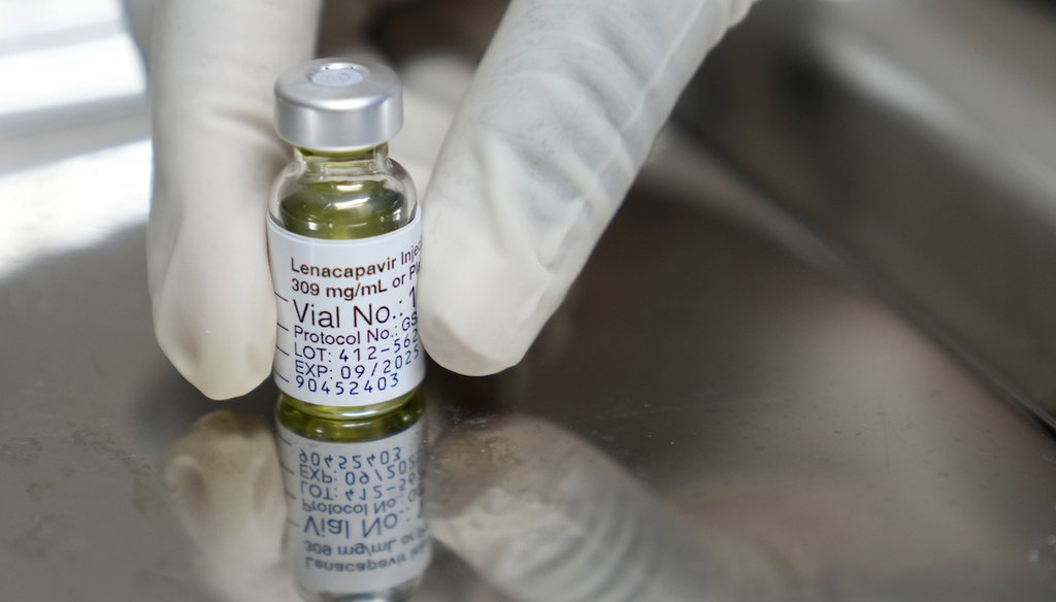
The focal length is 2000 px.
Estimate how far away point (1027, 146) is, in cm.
25.7
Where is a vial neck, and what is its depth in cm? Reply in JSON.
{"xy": [344, 161], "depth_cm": 21.7}
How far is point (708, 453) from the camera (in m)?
0.229
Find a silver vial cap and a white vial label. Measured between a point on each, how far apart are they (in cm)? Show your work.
Silver vial cap: pixel (338, 104), depth ≈ 20.9 cm
White vial label: pixel (347, 314), depth ≈ 21.8 cm
Offset in the image plane ≈ 2.2 cm
Depth offset = 21.8 - 20.9 = 0.9 cm
Total distance = √(offset in the image plane² + depth offset²) = √(2.2² + 0.9²) = 2.4 cm
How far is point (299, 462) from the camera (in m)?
0.225
